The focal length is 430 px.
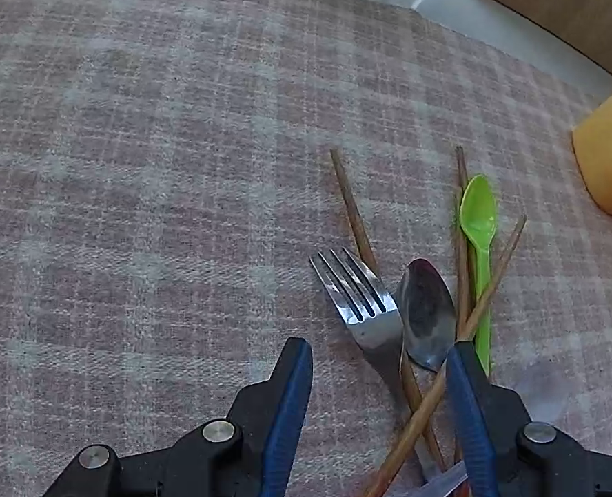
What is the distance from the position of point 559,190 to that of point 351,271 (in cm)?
20.3

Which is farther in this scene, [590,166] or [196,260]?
[590,166]

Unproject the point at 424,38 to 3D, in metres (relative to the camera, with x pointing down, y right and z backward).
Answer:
(-0.162, 0.086, -0.287)

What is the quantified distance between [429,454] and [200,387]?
0.326 ft

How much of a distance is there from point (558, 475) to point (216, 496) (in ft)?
0.198

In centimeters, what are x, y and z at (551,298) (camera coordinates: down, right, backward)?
(3.2, 15.0, -22.9)

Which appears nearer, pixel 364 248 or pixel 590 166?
pixel 364 248

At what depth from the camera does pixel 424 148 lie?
238 mm

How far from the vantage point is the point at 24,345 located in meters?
0.131

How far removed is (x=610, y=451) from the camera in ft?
0.654

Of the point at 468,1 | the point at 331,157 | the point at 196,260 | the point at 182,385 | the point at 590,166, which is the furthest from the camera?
the point at 468,1

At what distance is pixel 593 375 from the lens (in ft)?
0.717

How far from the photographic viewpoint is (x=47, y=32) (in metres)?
0.180

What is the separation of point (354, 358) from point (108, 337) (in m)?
0.100

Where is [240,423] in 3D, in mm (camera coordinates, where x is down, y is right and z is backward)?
(37, -15, -85)

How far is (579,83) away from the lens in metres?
0.389

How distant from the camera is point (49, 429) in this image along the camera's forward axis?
12.4 cm

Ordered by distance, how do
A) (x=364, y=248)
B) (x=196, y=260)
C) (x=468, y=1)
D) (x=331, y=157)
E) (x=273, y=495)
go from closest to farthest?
(x=273, y=495) < (x=196, y=260) < (x=364, y=248) < (x=331, y=157) < (x=468, y=1)

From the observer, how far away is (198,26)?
215mm

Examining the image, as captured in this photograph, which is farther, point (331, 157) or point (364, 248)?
point (331, 157)

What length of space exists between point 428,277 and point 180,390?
0.118 m

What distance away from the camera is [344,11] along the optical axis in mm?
264

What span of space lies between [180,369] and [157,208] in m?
0.066
